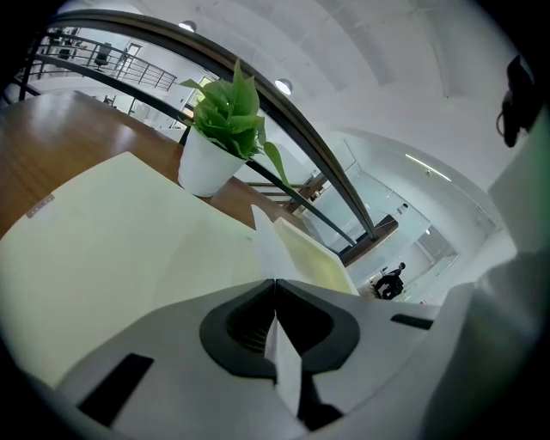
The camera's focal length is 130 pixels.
Relative to the camera, point (250, 191) sits at a depth of 38.9 cm.
Point (161, 180) is more remote from the camera than point (202, 120) by 2.6 cm.
Looking through the camera, point (209, 279) is about 13.1 cm away.
Point (238, 161) sits 18.2 cm from the camera.
The distance between the camera and point (180, 241) comes out to 13.6 cm.
The segment joining point (161, 180) and point (238, 161) has a length of 12.9 cm.
Relative to the camera, point (351, 230) sits at a depth of 294.8 cm.
